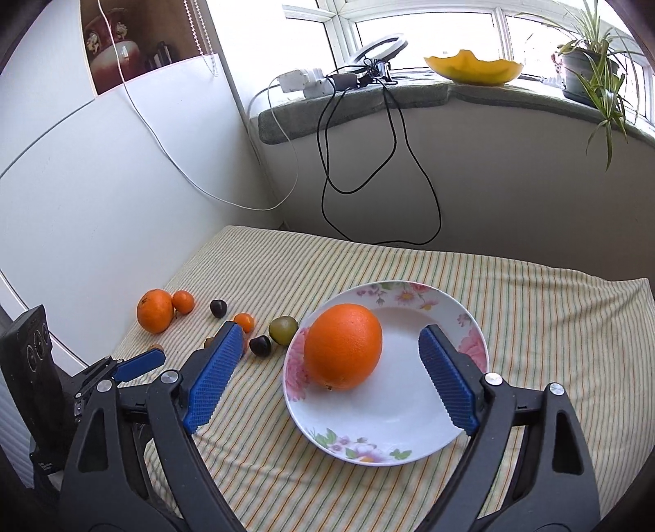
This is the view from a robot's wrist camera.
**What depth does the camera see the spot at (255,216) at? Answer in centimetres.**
62.0 centimeters

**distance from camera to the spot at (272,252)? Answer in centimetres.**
40.2 centimeters

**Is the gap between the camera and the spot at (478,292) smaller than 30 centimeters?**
yes

